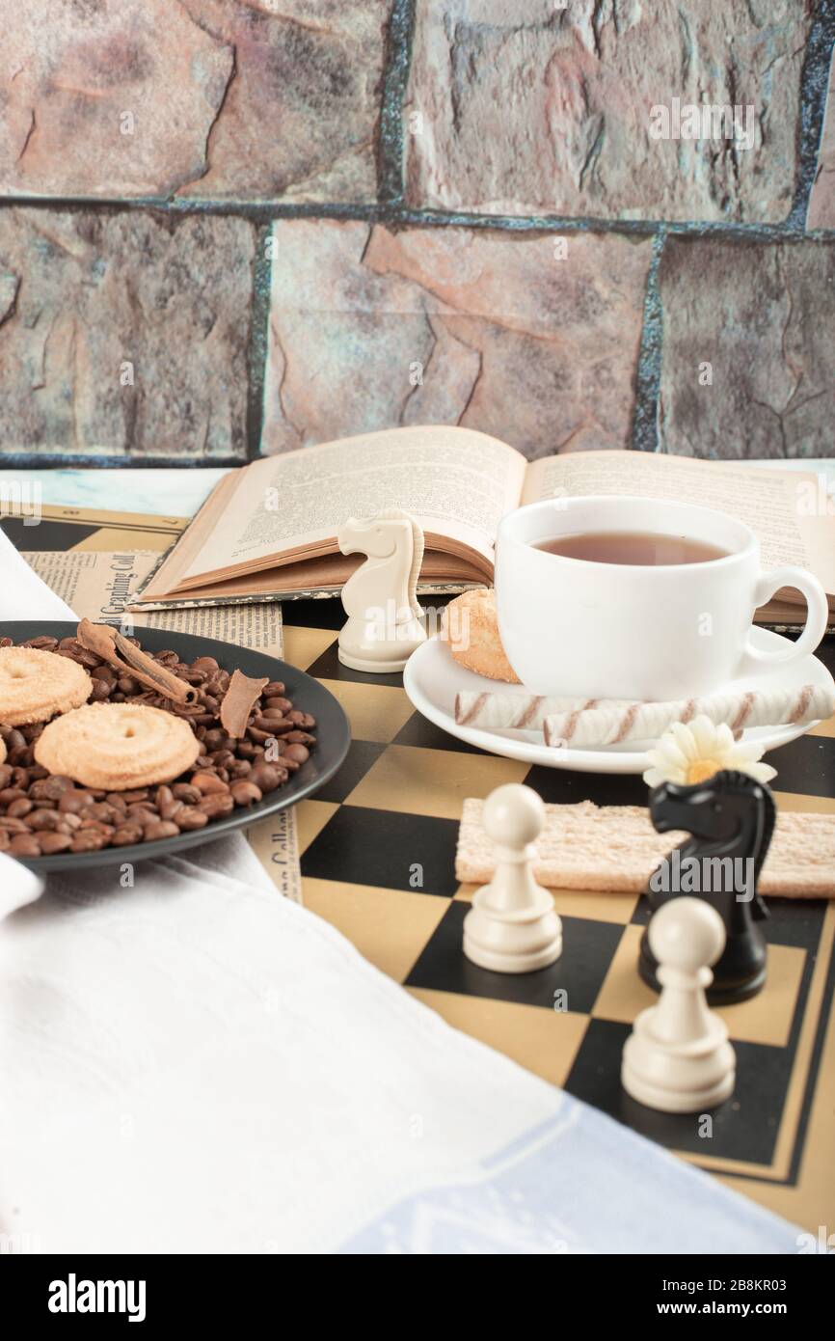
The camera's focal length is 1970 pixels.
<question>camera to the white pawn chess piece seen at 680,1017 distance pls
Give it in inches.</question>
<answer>18.2 in</answer>
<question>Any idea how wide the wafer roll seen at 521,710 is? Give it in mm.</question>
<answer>11 mm</answer>
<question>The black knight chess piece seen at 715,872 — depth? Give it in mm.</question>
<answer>499 mm</answer>
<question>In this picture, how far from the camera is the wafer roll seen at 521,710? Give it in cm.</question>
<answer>59.1 cm</answer>
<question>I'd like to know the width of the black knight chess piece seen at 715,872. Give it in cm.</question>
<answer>2.8 cm</answer>
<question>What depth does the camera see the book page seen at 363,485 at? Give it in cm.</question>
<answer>81.3 cm</answer>
